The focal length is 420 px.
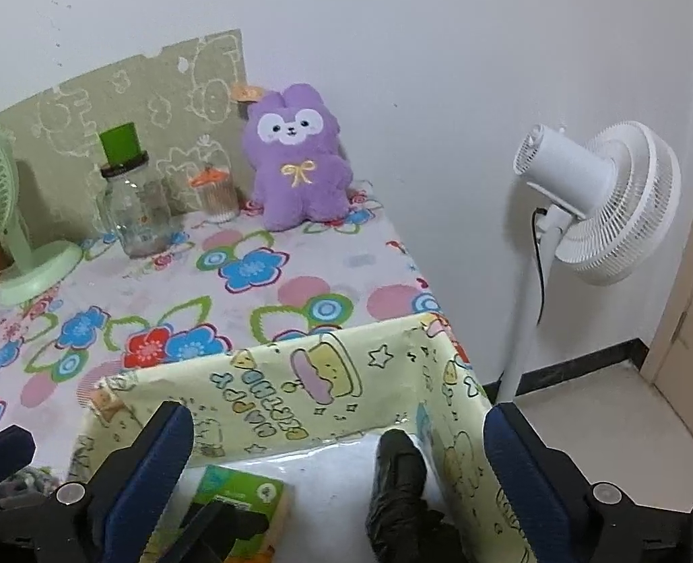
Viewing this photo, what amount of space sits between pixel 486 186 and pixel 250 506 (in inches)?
27.39

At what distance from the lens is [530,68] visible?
24.55 inches

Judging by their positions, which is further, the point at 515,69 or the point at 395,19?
the point at 515,69

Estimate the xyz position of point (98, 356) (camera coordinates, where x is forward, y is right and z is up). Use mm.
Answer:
(371, -257, -76)

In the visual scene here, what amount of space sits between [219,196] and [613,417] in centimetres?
120.4

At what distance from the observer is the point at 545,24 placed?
0.579 meters

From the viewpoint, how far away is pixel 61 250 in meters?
0.569

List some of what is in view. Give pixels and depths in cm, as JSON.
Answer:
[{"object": "purple plush toy", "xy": [297, 158], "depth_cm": 53.2}, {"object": "green tissue packet", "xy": [260, 487], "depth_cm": 20.7}, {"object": "white pedestal fan", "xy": [603, 199], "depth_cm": 55.0}]

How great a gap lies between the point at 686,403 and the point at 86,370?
143.7cm

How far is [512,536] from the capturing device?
5.14 inches

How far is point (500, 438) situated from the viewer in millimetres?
99

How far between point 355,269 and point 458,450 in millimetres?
291

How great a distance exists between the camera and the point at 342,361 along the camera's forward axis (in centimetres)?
21.8

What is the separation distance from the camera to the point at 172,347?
1.222 feet

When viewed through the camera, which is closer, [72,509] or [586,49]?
[72,509]

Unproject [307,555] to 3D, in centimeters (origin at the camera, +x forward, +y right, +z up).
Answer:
(19.5, -2.1, -15.3)

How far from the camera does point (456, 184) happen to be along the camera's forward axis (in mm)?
729

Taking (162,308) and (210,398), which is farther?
(162,308)
